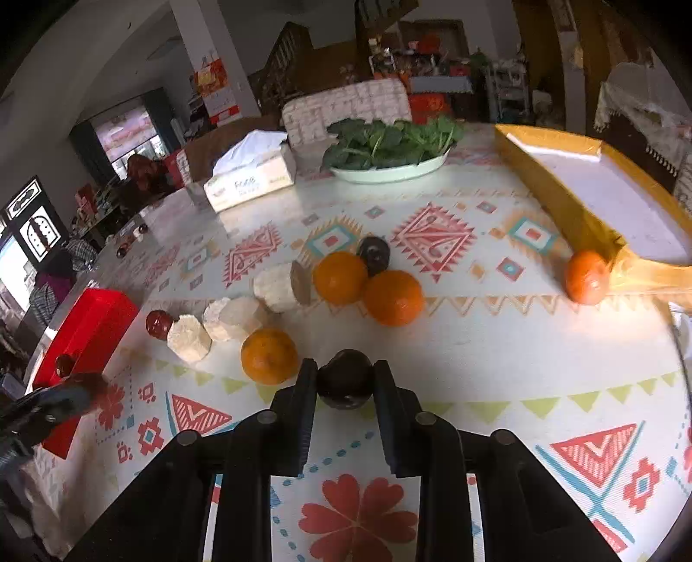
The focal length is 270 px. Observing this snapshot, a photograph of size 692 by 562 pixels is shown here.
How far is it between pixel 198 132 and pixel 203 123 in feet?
0.412

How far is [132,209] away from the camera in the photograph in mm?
2592

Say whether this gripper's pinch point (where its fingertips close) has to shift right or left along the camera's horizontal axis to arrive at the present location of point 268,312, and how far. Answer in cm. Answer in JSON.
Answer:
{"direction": "left", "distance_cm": 5.0}

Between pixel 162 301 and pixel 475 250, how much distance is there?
32.6 centimetres

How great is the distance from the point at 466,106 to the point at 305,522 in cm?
386.7

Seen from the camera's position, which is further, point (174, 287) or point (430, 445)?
point (174, 287)

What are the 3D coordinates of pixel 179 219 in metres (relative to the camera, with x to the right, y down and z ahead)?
(-0.339, -0.165, 0.466)

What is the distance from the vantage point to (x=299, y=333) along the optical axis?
178mm

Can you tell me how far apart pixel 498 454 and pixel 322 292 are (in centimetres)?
13.7

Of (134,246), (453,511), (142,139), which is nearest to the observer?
(453,511)

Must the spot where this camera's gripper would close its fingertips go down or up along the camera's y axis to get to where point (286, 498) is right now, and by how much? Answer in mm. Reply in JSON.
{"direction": "down", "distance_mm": 65}

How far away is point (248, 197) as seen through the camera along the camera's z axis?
1.239 feet

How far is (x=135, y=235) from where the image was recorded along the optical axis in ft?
1.695

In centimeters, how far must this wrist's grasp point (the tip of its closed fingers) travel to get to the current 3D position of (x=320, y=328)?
5.2

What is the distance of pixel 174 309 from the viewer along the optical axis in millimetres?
242

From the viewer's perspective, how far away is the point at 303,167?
1.439 ft

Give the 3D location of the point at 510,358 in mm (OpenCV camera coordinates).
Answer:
(95, 34, 125)

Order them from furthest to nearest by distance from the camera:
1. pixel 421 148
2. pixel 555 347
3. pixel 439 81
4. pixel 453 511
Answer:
pixel 439 81 > pixel 421 148 > pixel 555 347 > pixel 453 511

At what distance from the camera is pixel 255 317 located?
6.24 inches

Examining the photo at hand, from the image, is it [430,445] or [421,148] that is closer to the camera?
[430,445]

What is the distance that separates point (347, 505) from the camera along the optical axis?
0.098 m

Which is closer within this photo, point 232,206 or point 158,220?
point 232,206

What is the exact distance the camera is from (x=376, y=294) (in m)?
0.151

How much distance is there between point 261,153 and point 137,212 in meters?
3.593

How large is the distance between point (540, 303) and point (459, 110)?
3.562 m

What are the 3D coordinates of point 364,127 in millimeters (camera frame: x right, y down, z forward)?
(31, -230, 303)

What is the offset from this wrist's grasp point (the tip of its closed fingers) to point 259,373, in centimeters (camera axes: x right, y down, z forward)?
(-4.6, 0.5, 0.8)
